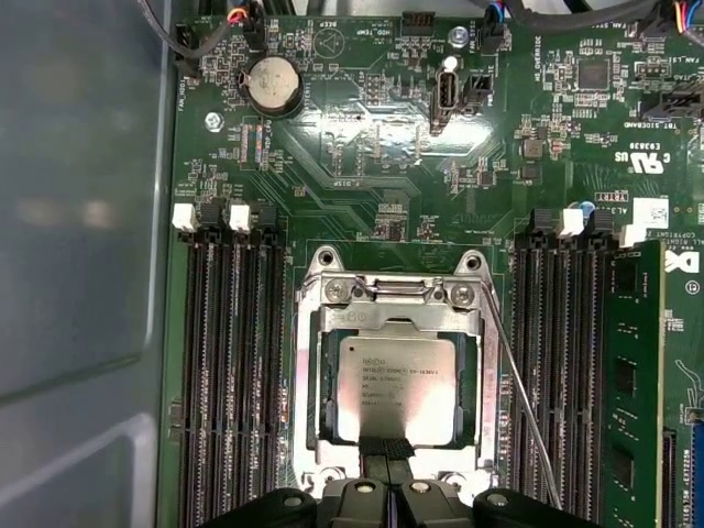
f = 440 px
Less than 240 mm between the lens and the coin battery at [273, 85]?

Yes.

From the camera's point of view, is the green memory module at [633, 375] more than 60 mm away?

Yes.

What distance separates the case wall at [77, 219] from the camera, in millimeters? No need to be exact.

Roughly 122 mm.

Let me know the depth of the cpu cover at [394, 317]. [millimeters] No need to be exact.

Roughly 160 mm.

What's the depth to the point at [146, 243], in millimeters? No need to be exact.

Roughly 160 mm.

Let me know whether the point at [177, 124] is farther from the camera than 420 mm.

No.

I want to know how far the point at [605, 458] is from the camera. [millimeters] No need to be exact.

Roughly 155 mm.

